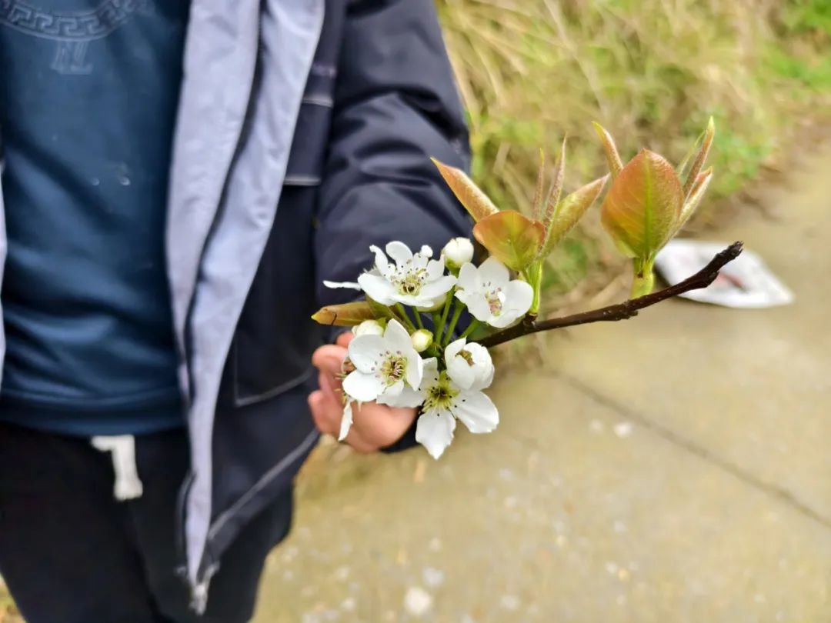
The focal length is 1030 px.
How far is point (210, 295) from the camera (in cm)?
65.2
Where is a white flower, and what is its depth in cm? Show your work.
Pixel: (449, 411)
Opposite edges: (418, 388), (488, 432)
Apparent size = sqrt((488 - 418)^2 + (432 - 388)^2) = 83 px
Real size: about 3.1 cm
Distance from the camera = focal length * real size / apparent size = 1030 * 3.1 / 83 = 38.5 cm
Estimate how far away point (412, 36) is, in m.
0.68
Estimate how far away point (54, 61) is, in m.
0.61
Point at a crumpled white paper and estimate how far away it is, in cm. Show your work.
Pixel: (729, 280)
Opposite edges: (658, 253), (792, 300)
Apparent size = sqrt((792 - 658)^2 + (300 - 253)^2) = 142 px
Real size: about 23.7 cm
Distance from the camera = focal length * real size / apparent size = 1030 * 23.7 / 142 = 171.9 cm
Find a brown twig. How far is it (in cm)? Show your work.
Pixel: (623, 307)
Opposite edges: (481, 344), (740, 251)
Apparent size = sqrt((740 - 481)^2 + (344 - 251)^2) = 275 px
Real size: about 10.0 cm
Distance from the camera = focal length * real size / apparent size = 1030 * 10.0 / 275 = 37.5 cm
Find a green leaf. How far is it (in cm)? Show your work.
Pixel: (643, 205)
Opposite edges: (631, 257), (655, 154)
Apparent size = sqrt((655 - 631)^2 + (257 - 154)^2) = 106 px
Real size: about 3.8 cm
Distance from the camera = focal length * real size / apparent size = 1030 * 3.8 / 106 = 36.9 cm
